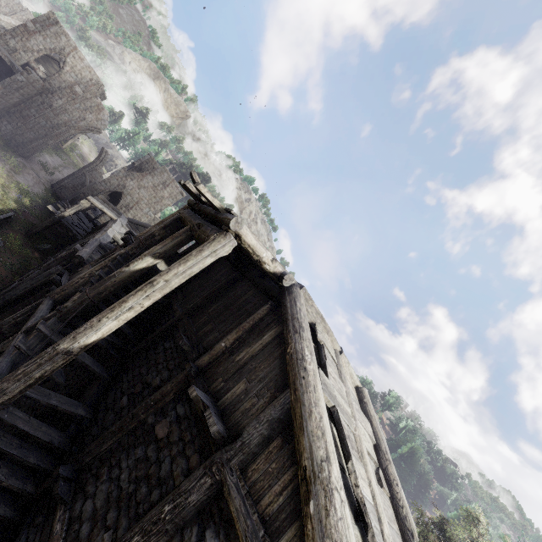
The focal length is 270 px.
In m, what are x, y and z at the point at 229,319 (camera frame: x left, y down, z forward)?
(1.10, 1.28, 7.14)

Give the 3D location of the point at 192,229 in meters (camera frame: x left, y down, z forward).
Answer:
(2.09, -1.10, 7.24)

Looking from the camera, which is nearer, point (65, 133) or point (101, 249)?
point (101, 249)

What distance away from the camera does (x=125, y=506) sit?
430 centimetres

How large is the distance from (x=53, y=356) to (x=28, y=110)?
106ft

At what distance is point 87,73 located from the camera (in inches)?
1038

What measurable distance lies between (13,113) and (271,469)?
3610 cm

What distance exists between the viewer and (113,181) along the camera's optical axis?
30188 mm

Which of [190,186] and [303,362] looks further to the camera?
[190,186]

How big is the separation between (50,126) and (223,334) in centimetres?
3254

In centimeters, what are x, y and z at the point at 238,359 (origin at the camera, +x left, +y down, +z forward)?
(70, 191, 585)

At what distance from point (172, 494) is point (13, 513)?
3.62 metres

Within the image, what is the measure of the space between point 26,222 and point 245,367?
927 inches

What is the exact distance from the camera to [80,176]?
93.9ft

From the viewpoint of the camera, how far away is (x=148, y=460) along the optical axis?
4.85m

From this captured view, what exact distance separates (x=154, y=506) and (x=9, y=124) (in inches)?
1380

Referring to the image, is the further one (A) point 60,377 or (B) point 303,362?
(A) point 60,377

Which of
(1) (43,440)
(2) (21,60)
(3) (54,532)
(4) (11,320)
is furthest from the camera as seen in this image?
(2) (21,60)

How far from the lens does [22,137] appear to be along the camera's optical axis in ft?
85.0

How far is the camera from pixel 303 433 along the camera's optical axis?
12.6 ft

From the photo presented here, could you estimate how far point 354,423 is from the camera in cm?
614

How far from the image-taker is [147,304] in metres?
5.37

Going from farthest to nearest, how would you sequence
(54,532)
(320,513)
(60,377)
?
(60,377)
(54,532)
(320,513)
